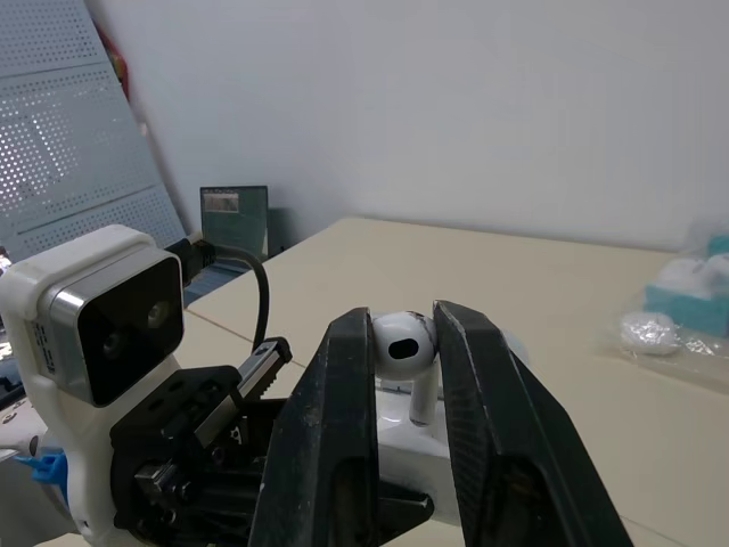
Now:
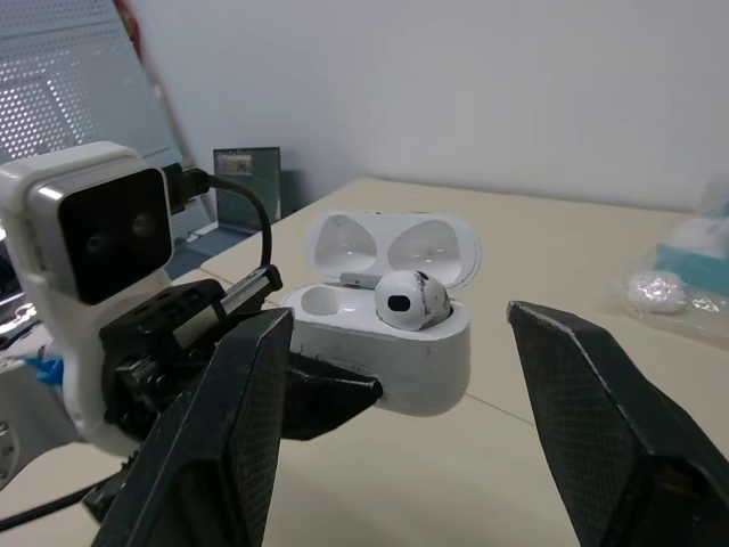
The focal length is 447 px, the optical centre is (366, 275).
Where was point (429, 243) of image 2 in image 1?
moved
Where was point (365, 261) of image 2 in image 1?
moved
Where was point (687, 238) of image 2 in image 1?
[674, 279]
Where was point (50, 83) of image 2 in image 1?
[36, 123]
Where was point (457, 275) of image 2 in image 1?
moved
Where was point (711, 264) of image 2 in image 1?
[700, 306]
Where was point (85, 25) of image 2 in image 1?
[74, 66]
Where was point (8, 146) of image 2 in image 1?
out of view
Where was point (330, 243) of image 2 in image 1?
moved
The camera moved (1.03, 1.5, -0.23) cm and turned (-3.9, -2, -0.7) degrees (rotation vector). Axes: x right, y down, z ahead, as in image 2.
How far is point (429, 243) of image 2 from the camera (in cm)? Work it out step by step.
In image 1: it moved, so can't triangulate
Depth ≈ 12.7 cm
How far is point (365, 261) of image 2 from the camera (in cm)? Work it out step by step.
In image 1: it moved, so can't triangulate
Depth ≈ 13.3 cm
